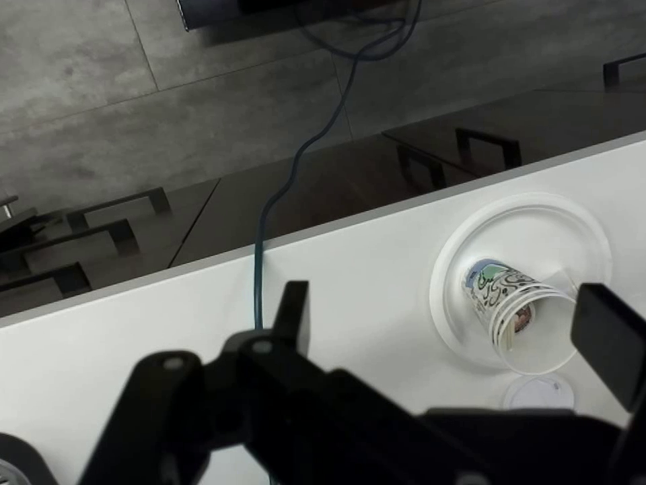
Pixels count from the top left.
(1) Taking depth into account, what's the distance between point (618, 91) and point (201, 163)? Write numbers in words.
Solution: one hundred seven centimetres
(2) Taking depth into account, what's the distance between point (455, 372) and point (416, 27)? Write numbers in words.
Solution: one hundred six centimetres
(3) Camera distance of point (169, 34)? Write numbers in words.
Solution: one hundred thirty-five centimetres
